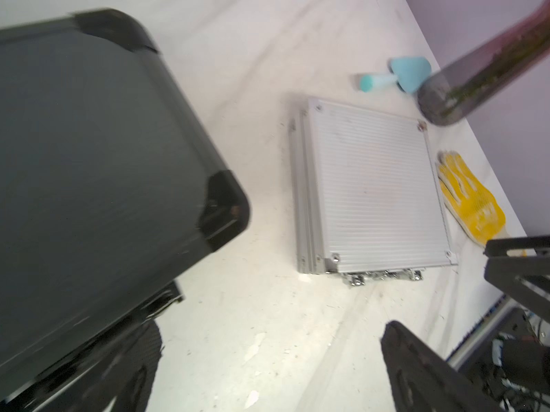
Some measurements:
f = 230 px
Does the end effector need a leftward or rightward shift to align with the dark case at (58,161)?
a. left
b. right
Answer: a
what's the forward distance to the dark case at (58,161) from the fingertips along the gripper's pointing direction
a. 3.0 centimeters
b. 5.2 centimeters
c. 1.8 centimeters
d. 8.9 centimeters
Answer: d
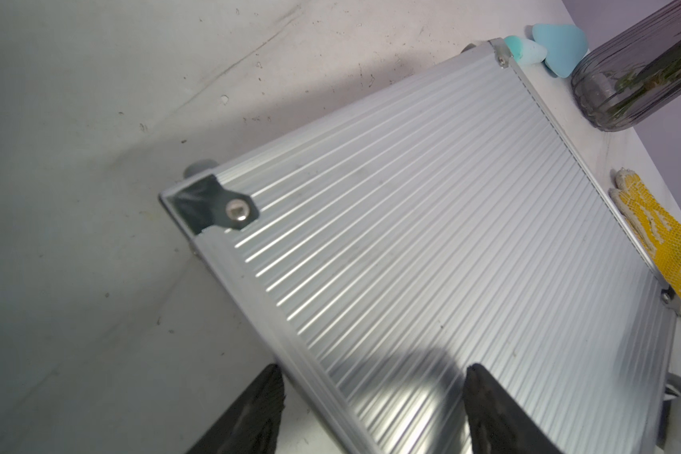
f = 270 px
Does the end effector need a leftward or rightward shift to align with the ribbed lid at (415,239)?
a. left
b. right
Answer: b
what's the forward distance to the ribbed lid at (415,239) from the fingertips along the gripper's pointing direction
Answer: 2.9 centimeters
